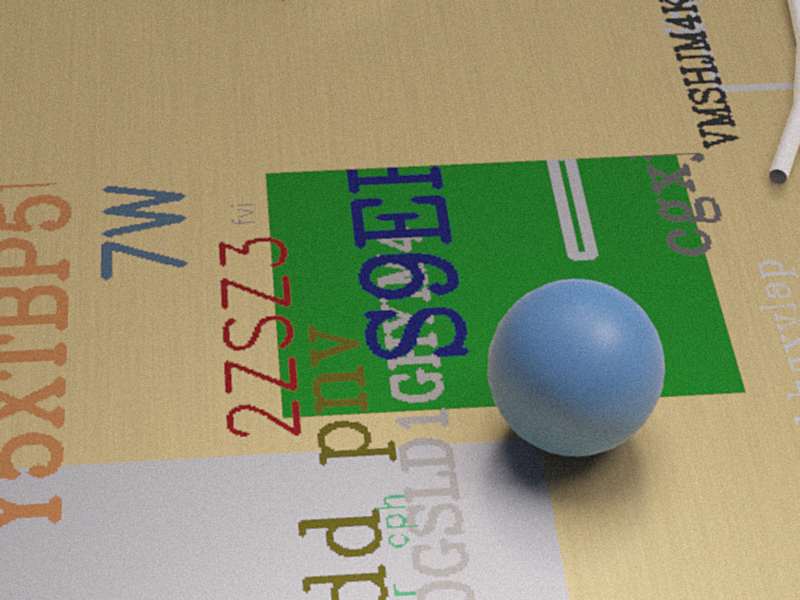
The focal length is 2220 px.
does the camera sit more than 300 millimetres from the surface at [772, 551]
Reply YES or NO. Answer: YES
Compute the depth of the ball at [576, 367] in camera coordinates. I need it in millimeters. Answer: Roughly 518 millimetres from the viewpoint.
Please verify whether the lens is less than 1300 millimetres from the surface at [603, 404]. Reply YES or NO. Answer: YES
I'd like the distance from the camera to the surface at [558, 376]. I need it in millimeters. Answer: Around 518 millimetres.
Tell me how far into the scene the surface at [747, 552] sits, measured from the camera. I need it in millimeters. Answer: Approximately 524 millimetres.
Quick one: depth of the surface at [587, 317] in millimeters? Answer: Roughly 522 millimetres.
